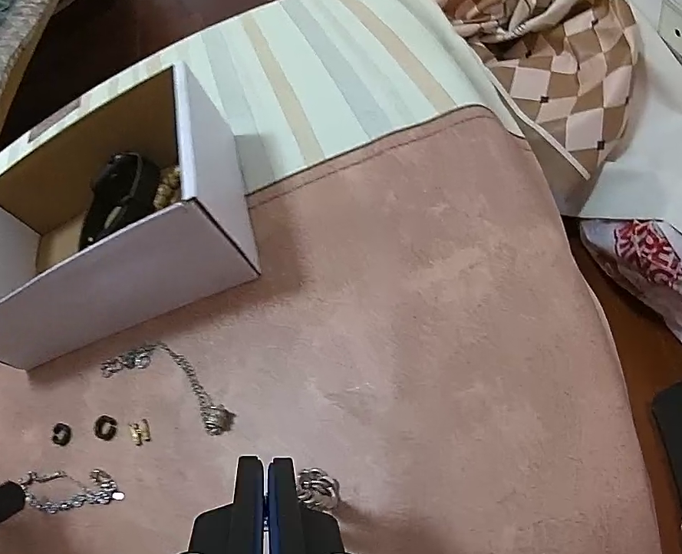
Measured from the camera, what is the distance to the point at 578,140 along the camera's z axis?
0.554m

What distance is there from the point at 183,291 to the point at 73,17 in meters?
2.476

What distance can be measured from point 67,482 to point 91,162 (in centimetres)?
20.8

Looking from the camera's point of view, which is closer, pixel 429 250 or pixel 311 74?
pixel 429 250

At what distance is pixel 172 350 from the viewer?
0.238m

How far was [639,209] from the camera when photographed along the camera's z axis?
19.73 inches

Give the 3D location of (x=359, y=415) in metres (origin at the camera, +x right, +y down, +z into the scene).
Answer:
(0.009, 0.059, 0.198)

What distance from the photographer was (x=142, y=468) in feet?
0.686

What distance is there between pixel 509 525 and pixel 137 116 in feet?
0.973

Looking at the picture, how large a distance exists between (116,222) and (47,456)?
149 mm

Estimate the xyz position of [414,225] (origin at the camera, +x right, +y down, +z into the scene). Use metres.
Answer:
(0.037, -0.026, 0.237)

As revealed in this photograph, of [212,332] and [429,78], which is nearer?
[212,332]

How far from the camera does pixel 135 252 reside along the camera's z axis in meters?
0.200

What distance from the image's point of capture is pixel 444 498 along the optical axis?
172 millimetres

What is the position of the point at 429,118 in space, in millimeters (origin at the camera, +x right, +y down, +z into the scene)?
(55, -95, 269)

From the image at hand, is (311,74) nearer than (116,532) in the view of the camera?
No

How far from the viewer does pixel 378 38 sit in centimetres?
32.1

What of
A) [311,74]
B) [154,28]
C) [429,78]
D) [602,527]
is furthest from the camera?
[154,28]

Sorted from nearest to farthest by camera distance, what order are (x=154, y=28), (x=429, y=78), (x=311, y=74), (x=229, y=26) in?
1. (x=429, y=78)
2. (x=311, y=74)
3. (x=229, y=26)
4. (x=154, y=28)

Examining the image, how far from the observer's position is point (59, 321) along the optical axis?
0.225 meters

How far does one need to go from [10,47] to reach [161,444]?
1049 mm

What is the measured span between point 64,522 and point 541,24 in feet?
2.628

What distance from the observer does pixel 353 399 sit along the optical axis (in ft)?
0.663
